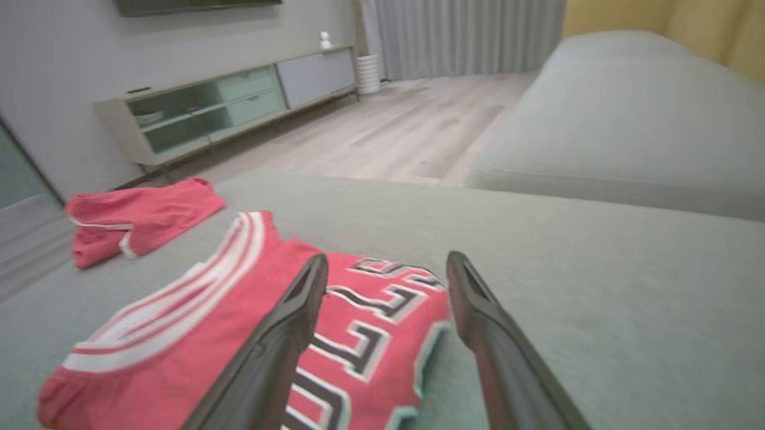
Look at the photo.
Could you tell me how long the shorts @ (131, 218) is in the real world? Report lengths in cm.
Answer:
18.0
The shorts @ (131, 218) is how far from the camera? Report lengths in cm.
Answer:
34.8
